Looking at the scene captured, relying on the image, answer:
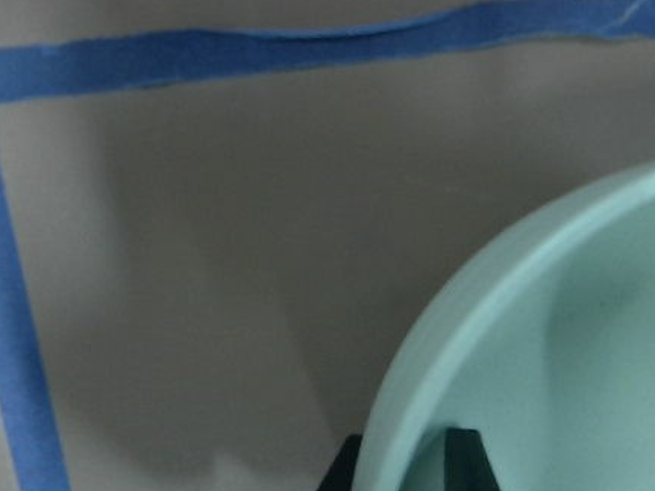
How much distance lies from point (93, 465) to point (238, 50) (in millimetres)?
93

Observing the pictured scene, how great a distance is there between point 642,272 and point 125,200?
106 millimetres

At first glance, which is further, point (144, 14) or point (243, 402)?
point (243, 402)

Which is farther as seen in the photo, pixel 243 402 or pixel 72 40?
pixel 243 402

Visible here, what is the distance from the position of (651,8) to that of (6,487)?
0.17 metres

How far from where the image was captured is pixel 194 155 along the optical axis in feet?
0.46

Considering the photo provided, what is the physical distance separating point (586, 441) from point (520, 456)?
0.050 feet

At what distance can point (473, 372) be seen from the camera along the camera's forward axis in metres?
0.14

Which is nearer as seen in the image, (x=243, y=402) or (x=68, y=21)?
(x=68, y=21)

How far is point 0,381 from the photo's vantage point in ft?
0.48

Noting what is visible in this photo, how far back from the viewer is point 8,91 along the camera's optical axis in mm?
133

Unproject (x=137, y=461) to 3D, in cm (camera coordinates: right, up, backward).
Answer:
(-4.1, -4.6, -15.4)

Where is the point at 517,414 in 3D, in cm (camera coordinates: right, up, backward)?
(4.0, -3.6, -14.8)

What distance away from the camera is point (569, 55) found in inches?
5.66

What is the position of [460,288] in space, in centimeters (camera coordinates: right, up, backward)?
(2.7, -0.9, -14.2)

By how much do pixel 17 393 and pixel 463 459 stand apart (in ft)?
0.30

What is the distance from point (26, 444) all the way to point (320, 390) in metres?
0.06

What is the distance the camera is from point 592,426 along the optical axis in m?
0.15

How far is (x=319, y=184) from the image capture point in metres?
0.14

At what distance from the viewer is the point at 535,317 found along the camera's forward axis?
0.467 feet

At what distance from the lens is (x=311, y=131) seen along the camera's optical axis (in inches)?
5.58
